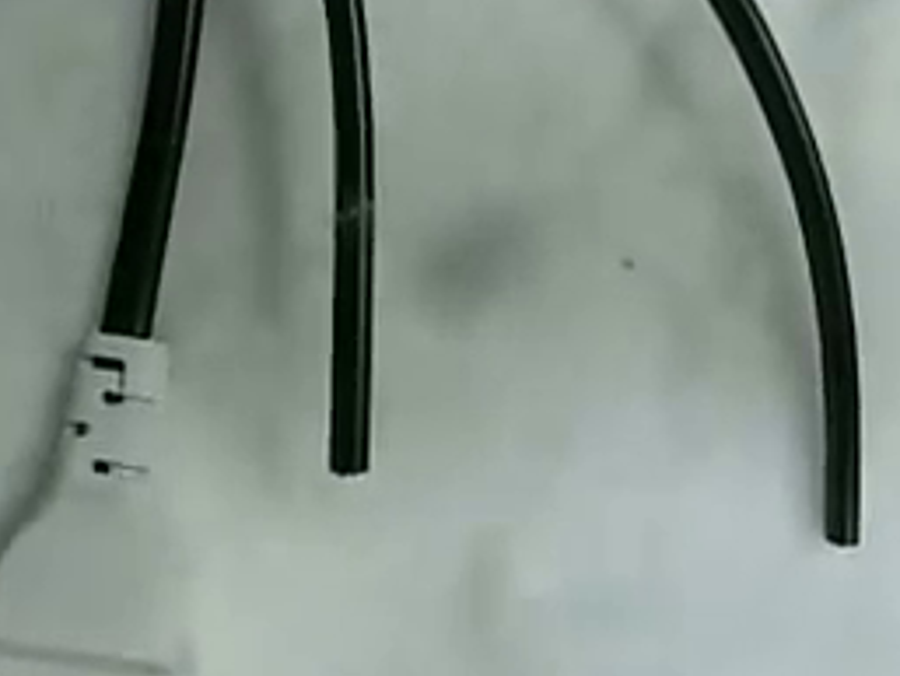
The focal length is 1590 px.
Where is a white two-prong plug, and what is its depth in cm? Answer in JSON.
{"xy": [89, 586], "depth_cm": 17.6}
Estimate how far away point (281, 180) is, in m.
0.173
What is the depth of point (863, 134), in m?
0.176
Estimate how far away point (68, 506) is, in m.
0.174
